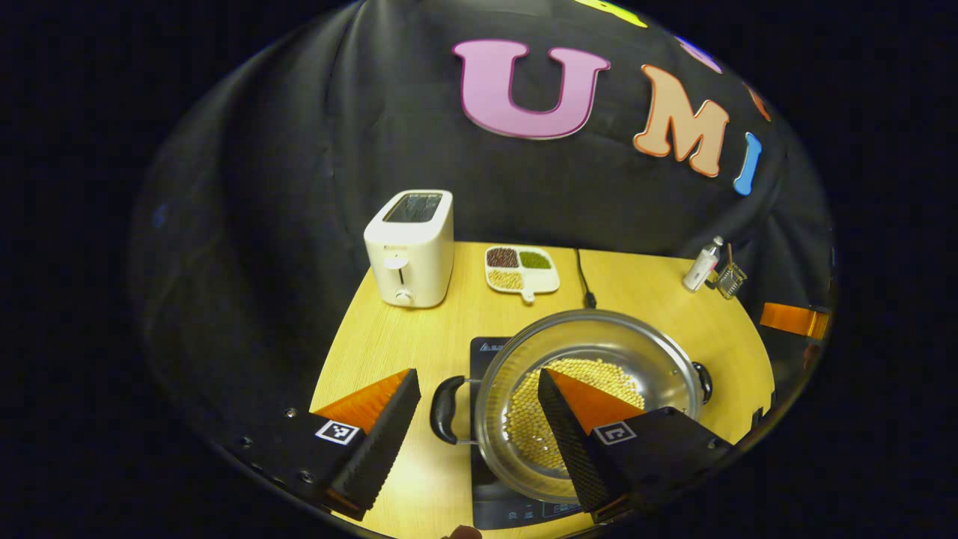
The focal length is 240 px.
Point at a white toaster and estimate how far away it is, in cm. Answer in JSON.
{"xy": [410, 248], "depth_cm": 33.1}
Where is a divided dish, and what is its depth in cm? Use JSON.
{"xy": [522, 269], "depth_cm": 50.0}
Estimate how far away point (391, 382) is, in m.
0.12
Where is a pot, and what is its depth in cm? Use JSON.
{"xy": [591, 359], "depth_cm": 25.4}
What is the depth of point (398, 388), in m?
0.11
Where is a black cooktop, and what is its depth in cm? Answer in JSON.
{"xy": [486, 348], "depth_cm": 30.8}
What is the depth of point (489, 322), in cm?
39.9
